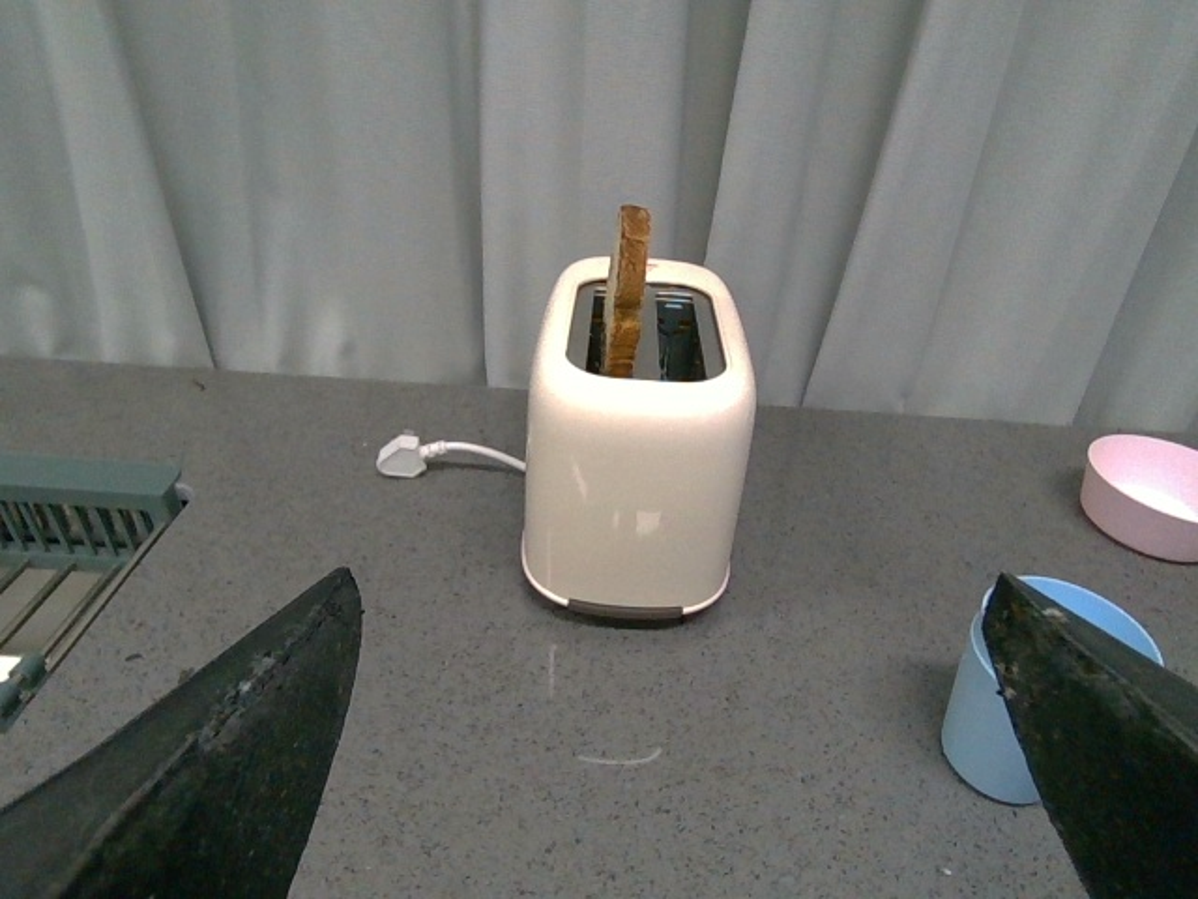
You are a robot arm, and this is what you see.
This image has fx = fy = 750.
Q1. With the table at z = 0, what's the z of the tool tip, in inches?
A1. 11.0

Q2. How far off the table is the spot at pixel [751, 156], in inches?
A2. 9.0

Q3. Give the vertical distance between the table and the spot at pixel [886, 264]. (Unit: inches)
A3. 6.0

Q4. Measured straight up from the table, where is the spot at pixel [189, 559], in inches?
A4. 0.0

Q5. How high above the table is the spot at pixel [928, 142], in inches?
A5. 9.8

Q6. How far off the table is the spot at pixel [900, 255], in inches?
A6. 6.3

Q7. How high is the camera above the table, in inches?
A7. 13.8

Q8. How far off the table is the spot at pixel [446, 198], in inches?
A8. 6.9

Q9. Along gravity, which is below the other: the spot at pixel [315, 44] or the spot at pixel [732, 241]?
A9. spot at pixel [732, 241]

